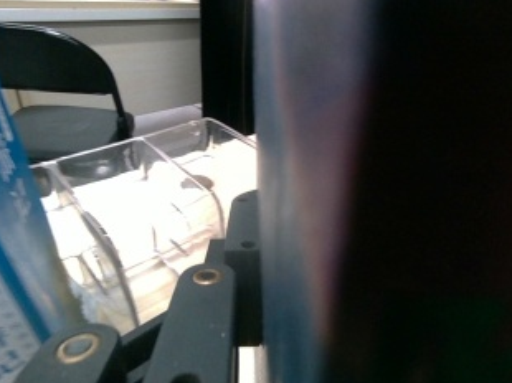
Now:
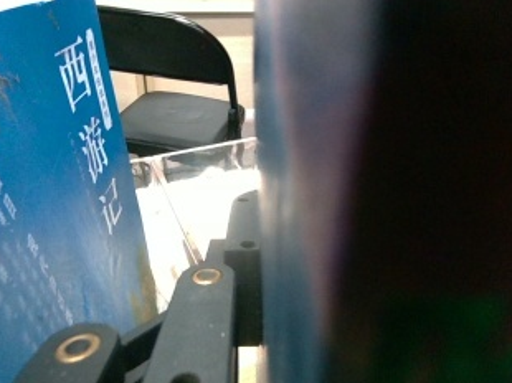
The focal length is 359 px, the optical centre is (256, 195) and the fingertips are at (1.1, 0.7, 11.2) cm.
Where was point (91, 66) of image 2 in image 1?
out of view
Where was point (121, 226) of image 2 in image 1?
[32, 219]
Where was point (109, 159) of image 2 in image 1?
[16, 164]
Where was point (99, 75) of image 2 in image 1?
out of view
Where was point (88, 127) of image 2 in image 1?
out of view
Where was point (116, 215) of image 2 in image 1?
[26, 208]
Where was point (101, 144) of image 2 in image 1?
[7, 152]
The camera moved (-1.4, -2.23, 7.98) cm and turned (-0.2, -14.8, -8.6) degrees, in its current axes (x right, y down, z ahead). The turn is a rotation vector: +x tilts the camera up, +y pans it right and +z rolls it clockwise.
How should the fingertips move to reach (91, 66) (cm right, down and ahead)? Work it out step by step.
Same point in image 1: out of view, so can't triangulate
Depth by eye ≈ 15.8 cm
Right of the camera = (x - centre x) · depth / focal length = (91 - 256) · 15.8 / 359 = -7.3 cm
Down from the camera = (y - centre y) · depth / focal length = (66 - 195) · 15.8 / 359 = -5.7 cm
Offset = (right, down, depth) - fingertips = (-7.3, -5.7, 15.8) - (1.1, 0.7, 11.2) = (-8.4, -6.4, 4.6) cm
Would closing now pinch that exact spot? no
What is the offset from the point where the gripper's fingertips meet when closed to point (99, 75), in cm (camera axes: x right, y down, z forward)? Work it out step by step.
Same point in image 1: out of view, so can't triangulate
Depth by eye ≈ 16.7 cm
Right of the camera = (x - centre x) · depth / focal length = (99 - 256) · 16.7 / 359 = -7.3 cm
Down from the camera = (y - centre y) · depth / focal length = (75 - 195) · 16.7 / 359 = -5.6 cm
Offset = (right, down, depth) - fingertips = (-7.3, -5.6, 16.7) - (1.1, 0.7, 11.2) = (-8.4, -6.3, 5.5) cm
Would closing now pinch that exact spot? no
